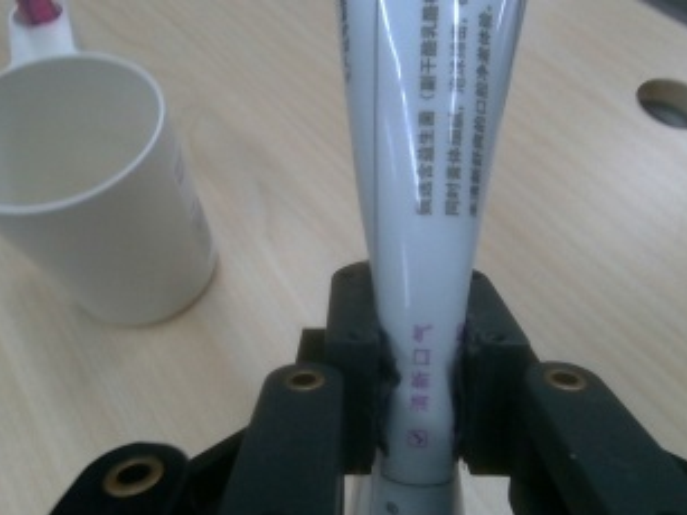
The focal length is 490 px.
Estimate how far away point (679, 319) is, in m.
0.244
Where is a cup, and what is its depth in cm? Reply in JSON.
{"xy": [59, 157], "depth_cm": 20.7}
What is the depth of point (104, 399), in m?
0.218
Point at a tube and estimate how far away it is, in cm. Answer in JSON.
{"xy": [428, 50], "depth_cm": 7.0}
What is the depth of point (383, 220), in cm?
7.6
